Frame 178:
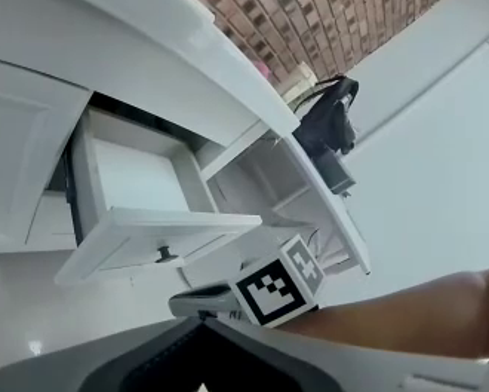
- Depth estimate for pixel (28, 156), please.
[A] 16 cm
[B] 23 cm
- B
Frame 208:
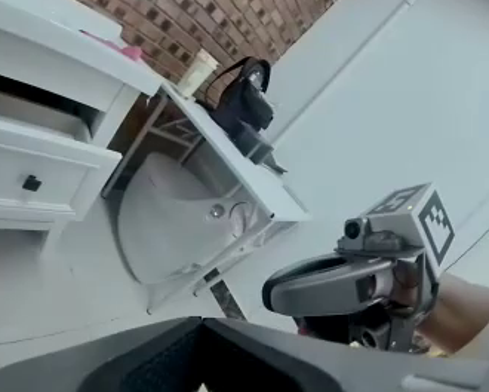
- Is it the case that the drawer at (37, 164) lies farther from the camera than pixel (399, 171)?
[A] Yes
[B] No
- B
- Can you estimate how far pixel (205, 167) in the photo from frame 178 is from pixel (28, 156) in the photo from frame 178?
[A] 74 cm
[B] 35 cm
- B
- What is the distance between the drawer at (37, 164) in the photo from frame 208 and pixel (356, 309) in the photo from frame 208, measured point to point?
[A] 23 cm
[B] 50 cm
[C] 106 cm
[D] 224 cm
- B
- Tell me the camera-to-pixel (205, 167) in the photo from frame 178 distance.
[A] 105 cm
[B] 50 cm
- B
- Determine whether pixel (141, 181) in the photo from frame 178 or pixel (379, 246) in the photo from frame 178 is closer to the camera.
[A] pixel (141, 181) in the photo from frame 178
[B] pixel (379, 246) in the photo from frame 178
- A
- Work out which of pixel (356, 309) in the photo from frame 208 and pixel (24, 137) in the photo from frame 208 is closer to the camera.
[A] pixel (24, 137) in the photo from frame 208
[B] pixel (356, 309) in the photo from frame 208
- B
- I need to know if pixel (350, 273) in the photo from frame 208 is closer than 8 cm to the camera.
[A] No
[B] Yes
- A
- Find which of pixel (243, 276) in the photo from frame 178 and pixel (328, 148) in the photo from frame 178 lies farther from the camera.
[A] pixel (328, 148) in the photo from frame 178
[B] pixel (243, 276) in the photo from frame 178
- A
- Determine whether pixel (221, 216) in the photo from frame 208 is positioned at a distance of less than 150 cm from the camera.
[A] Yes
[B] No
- A
